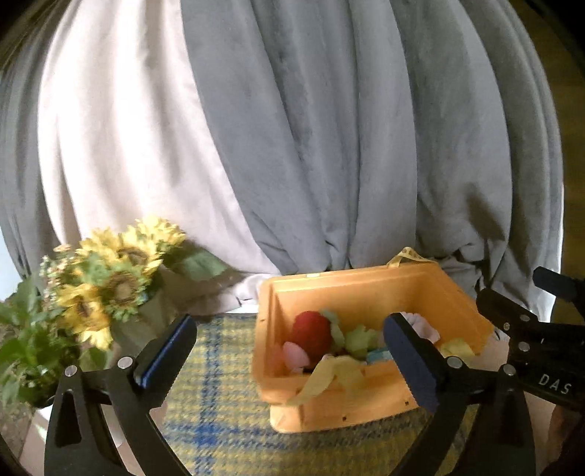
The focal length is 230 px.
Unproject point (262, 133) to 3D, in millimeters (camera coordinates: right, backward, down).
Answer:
(-42, -302, -151)

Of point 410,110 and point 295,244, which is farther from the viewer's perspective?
point 295,244

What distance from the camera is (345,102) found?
314 millimetres

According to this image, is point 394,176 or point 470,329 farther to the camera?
point 394,176

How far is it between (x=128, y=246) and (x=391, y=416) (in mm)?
437

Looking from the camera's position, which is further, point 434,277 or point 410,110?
point 434,277

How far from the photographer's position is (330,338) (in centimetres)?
31.0

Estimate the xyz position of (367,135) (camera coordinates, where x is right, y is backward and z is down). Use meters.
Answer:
(0.115, -0.309, -0.156)

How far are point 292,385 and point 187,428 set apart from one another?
0.693ft

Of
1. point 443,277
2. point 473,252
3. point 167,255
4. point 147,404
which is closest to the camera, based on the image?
point 147,404

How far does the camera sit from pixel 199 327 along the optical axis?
0.389 meters

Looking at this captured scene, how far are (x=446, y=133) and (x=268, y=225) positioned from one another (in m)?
0.357

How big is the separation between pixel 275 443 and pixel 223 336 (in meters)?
0.221

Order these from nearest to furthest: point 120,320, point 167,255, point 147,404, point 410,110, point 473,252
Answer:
point 147,404 < point 120,320 < point 410,110 < point 167,255 < point 473,252

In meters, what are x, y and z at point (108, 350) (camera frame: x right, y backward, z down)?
(-0.214, -0.175, 0.127)

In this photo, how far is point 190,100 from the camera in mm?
328

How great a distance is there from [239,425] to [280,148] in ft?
1.306

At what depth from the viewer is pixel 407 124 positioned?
0.920 ft

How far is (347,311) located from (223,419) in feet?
0.851

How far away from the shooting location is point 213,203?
0.403 meters

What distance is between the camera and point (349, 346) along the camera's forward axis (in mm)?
317

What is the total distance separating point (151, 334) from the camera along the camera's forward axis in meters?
0.277

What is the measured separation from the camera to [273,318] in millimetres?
278
